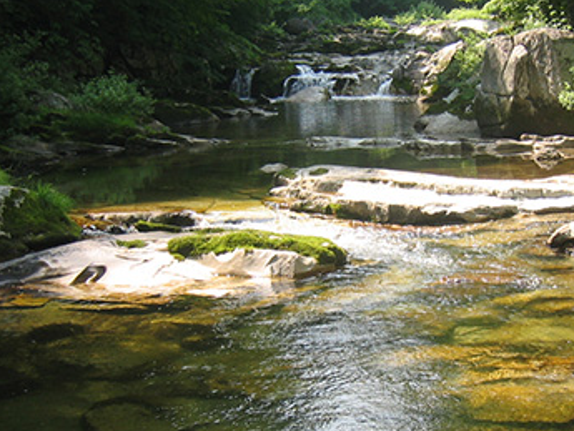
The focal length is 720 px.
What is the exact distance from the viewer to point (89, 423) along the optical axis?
3.66 metres

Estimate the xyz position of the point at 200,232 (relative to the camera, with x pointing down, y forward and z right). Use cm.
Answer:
(18, 784, -90)

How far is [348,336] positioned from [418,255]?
2281 millimetres

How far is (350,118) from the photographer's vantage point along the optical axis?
20621mm

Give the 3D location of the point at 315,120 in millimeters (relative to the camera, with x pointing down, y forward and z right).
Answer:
(-2694, 20781, 835)

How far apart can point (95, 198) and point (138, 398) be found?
702 centimetres

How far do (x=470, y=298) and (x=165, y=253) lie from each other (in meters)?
2.93

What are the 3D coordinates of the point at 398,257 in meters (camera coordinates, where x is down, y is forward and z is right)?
(0.40, 6.79, 1.06)

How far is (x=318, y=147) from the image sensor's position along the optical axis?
1508cm

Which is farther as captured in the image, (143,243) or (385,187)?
(385,187)

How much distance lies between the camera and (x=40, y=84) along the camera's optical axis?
57.1ft

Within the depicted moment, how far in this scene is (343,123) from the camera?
19.4 meters

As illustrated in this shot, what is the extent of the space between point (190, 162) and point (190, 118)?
817 cm

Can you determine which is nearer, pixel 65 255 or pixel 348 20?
pixel 65 255

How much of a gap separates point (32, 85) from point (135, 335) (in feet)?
36.9

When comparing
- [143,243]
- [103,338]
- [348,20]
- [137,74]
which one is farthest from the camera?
[348,20]

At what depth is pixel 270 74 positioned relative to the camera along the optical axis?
28660 mm

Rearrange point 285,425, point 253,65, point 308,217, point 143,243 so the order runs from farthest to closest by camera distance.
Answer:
point 253,65, point 308,217, point 143,243, point 285,425

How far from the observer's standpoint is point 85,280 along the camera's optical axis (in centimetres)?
636

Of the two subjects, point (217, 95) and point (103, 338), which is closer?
point (103, 338)

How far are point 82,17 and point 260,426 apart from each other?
19.4 m

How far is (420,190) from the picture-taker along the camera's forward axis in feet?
30.1

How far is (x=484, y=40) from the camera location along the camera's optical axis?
57.4 feet
